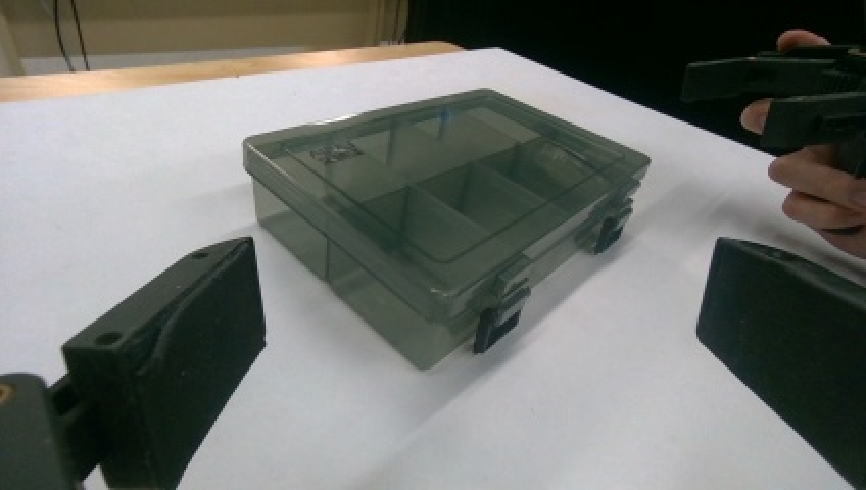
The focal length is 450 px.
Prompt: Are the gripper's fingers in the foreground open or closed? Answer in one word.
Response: Open

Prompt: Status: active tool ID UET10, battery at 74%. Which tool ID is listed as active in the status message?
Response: UET10

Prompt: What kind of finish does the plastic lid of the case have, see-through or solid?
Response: See-through, with a smoky tint

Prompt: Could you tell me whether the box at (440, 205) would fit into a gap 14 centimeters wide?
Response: No

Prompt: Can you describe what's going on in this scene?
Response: A smoky, see-through plastic case with divided compartments and two dark latches sits closed on a white surface. Black gripper fingers frame it from the left and right in the foreground. At the upper right, a person's hand is holding another black device against a dark background.

